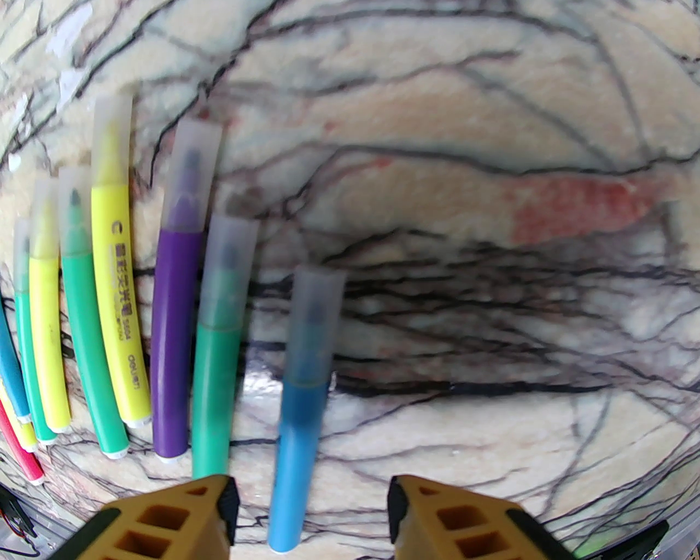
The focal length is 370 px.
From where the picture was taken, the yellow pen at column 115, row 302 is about 12.1 centimetres away.
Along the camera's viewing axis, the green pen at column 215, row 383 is 11.9 centimetres out.
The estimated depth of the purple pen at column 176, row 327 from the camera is 11.8 centimetres.
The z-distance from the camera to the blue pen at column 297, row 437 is 11.9 centimetres.
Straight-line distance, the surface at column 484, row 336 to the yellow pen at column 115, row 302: 13.0 centimetres.
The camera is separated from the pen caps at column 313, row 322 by 11.2 centimetres.
